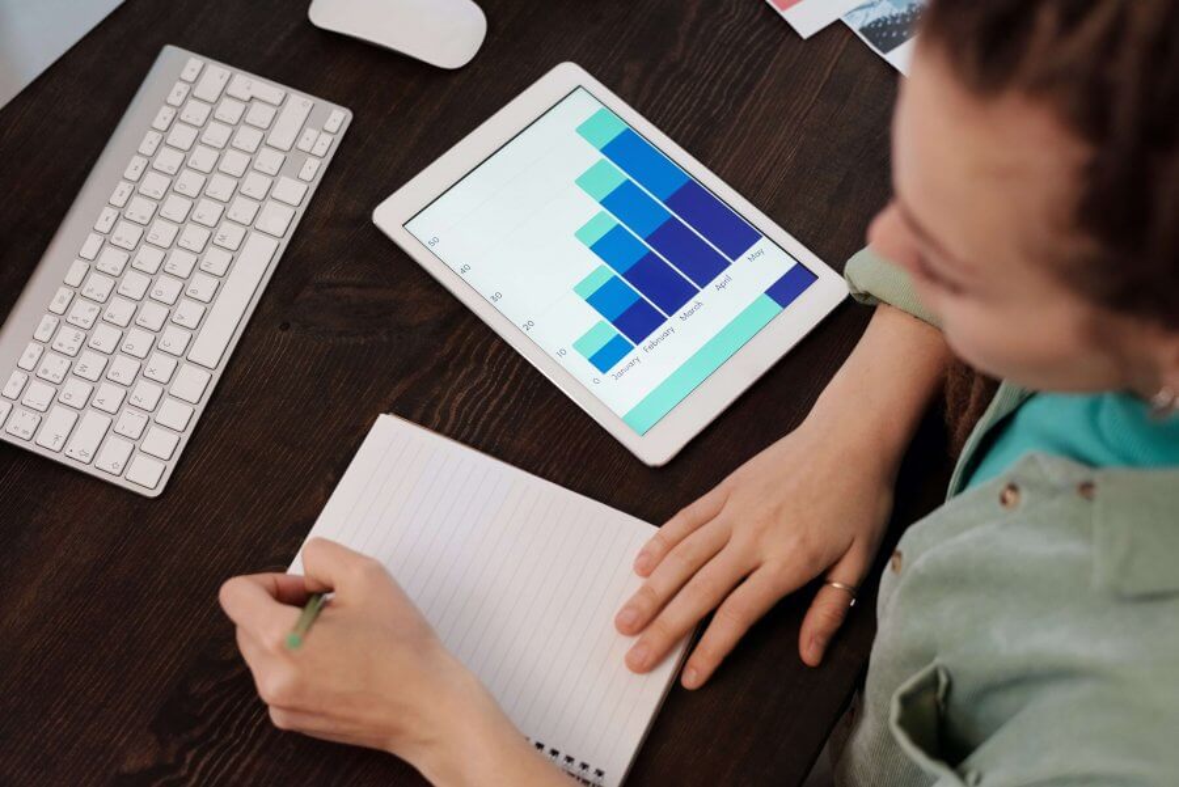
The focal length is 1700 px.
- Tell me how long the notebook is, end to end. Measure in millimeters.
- 242 mm
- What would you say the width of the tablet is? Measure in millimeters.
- 189 mm
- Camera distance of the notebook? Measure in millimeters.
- 998 mm
